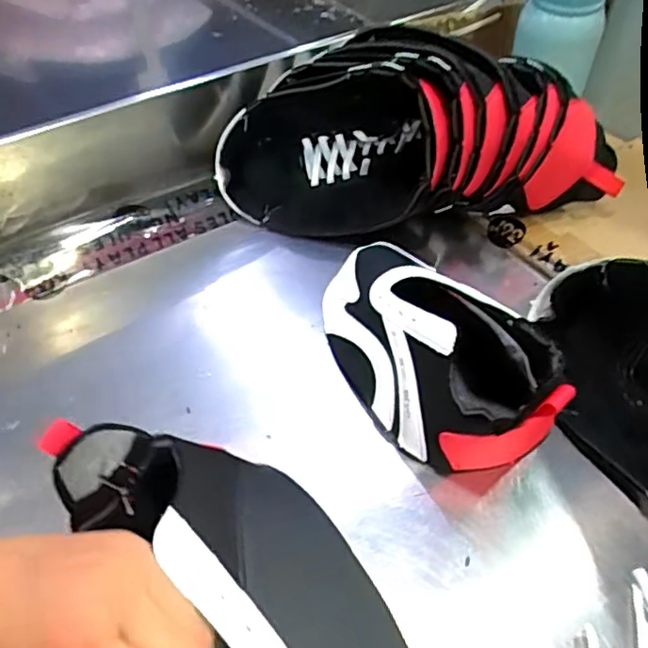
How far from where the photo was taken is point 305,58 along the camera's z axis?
55.3 centimetres

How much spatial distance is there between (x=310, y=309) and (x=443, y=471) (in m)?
0.17

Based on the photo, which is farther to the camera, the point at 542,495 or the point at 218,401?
the point at 218,401

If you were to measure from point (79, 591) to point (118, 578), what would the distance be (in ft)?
0.05

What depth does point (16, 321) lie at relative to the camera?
48.0 cm

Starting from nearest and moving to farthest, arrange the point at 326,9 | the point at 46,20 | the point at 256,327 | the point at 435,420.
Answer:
the point at 435,420, the point at 256,327, the point at 326,9, the point at 46,20

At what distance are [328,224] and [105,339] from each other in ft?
0.71

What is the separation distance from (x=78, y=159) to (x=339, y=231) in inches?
8.99

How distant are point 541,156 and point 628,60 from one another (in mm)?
224

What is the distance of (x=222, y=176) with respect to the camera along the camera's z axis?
0.57 meters

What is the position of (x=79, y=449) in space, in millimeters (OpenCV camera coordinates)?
(-117, 60, 293)

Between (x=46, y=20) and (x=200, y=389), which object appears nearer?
(x=200, y=389)

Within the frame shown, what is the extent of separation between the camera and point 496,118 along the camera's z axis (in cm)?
48.3

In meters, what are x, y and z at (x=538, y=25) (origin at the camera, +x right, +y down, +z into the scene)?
(0.208, -0.289, 0.594)

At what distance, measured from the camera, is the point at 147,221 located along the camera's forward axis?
55.2 centimetres

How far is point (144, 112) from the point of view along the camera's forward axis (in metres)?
0.51

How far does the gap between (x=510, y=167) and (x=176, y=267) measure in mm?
294

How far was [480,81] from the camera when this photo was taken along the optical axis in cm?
48.1

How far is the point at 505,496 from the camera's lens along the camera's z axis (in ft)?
1.25

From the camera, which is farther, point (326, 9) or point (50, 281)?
point (326, 9)

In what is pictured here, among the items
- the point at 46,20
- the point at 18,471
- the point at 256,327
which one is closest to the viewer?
the point at 18,471

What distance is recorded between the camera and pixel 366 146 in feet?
1.85

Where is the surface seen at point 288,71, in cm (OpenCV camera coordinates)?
(-3.2, -22.8, 55.3)
